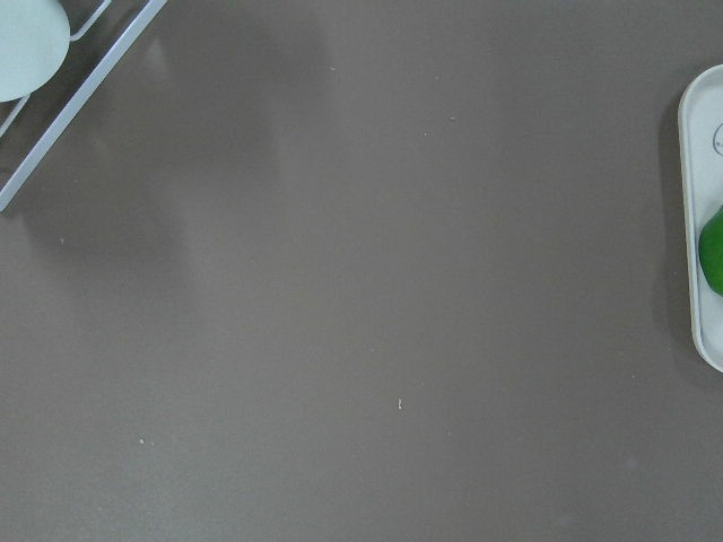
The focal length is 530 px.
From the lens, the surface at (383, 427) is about 15 inches away.
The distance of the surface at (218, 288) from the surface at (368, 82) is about 7 inches.
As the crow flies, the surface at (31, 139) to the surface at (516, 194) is 13 inches.
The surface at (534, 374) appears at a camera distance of 15 inches.
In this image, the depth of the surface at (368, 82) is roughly 14 inches.
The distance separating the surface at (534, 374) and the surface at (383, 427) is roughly 5 inches.
